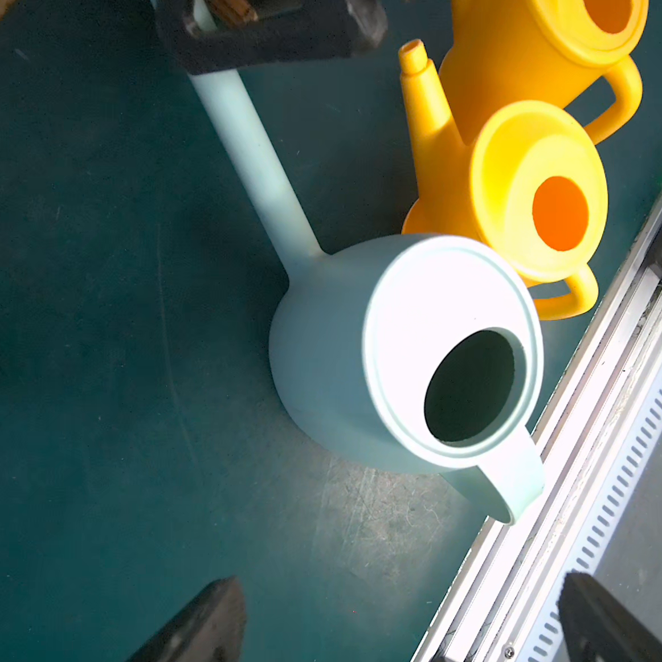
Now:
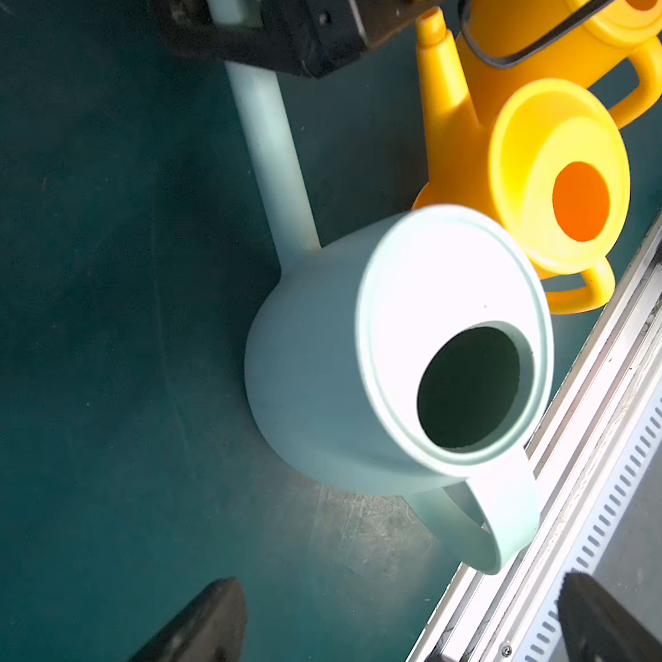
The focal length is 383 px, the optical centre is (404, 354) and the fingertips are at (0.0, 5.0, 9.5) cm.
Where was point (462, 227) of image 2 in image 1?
[456, 254]
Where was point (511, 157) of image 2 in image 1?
[491, 174]
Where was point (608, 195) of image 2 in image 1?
[586, 206]
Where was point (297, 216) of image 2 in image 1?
[297, 232]
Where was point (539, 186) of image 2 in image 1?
[519, 200]
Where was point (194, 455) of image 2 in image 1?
[200, 465]
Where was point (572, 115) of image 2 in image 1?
[548, 134]
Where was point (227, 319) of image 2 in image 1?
[231, 332]
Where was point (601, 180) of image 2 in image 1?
[580, 193]
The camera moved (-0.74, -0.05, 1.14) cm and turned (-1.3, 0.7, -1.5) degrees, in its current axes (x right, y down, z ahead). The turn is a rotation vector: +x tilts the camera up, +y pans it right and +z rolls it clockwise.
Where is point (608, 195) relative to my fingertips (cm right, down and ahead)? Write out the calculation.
Same point in image 1: (586, 206)
Lens distortion: small
Without the rotation = (586, 206) rotated by (1.3, -0.7, 1.5) degrees = (586, 202)
Parallax in x = 586 − 608 = -22 px
Pixels from centre = 586 − 404 = 182 px
Depth = (focal length × move right − pixels from centre × move ahead) ÷ parallax = (383 × (-0.74) − 182 × 1.14) ÷ (-22) = (-283.42 − 207.48) ÷ (-22) = -490.9 ÷ (-22) = 22.3 cm
Right of the camera ≈ 11.9 cm
Down from the camera ≈ -8.7 cm
Offset = (right, down, depth) − fingertips = (11.9, -8.7, 22.3) − (0.0, 5.0, 9.5) = (11.9, -13.7, 12.8) cm
Is that point where the fingertips would close? no
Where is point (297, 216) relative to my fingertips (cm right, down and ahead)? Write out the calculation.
Same point in image 1: (297, 232)
Lens distortion: small
Without the rotation = (297, 232) rotated by (1.3, -0.7, 1.5) degrees = (294, 219)
Parallax in x = 294 − 297 = -3 px, too small to triangulate
Depth ≈ 19.8 cm
Right of the camera ≈ -5.6 cm
Down from the camera ≈ -6.7 cm
Offset = (right, down, depth) − fingertips = (-5.6, -6.7, 19.8) − (0.0, 5.0, 9.5) = (-5.6, -11.7, 10.3) cm
Is that point where the fingertips would close? no
